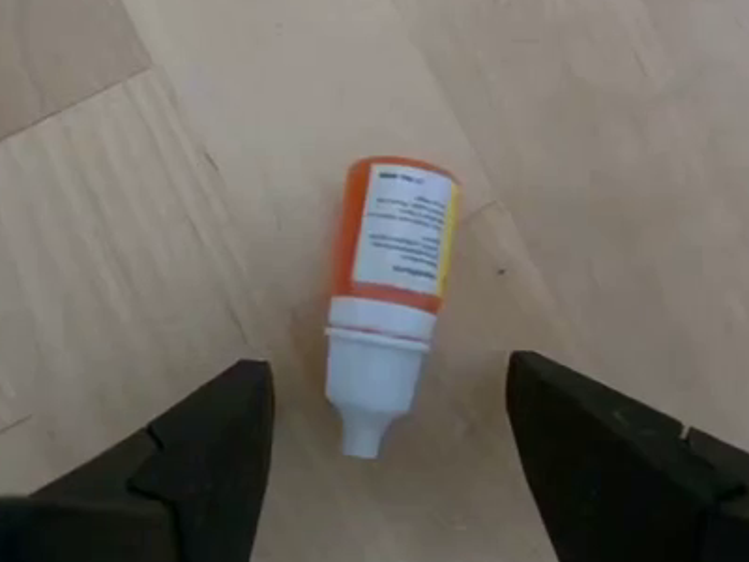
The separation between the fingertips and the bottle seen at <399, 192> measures 34 mm.
